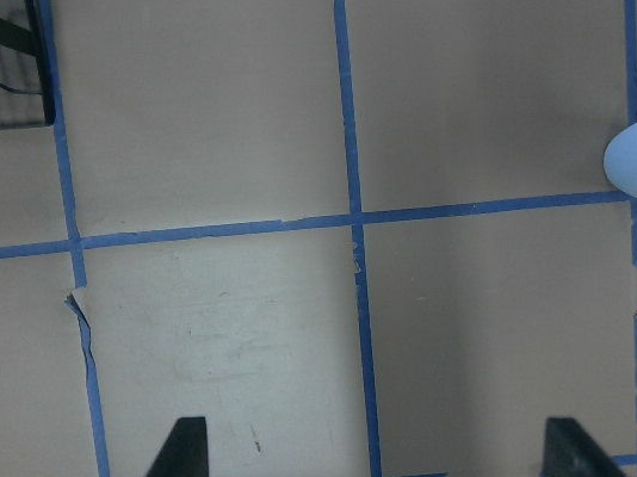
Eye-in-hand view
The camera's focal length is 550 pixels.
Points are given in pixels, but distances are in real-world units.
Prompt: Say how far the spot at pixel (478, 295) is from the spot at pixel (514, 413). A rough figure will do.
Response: 113mm

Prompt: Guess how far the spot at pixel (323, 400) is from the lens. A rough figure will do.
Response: 493mm

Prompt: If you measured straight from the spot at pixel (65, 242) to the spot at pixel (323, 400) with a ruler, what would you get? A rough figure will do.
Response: 263mm

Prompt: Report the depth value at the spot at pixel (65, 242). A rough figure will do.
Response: 479mm

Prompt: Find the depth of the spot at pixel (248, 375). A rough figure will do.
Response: 491mm

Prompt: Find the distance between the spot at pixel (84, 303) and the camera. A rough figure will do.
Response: 485mm

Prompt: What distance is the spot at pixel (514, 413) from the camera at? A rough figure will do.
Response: 493mm

